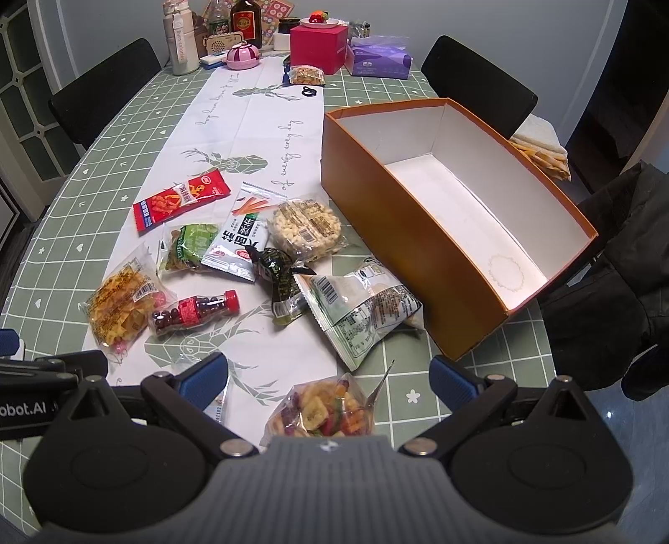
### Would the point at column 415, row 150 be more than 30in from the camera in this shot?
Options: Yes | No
No

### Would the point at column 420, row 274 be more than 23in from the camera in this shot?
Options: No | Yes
No

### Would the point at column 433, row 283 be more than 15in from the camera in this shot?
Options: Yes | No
No

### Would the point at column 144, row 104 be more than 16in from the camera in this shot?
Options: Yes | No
Yes

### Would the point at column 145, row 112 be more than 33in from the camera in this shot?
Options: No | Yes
No

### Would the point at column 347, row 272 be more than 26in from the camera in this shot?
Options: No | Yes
No

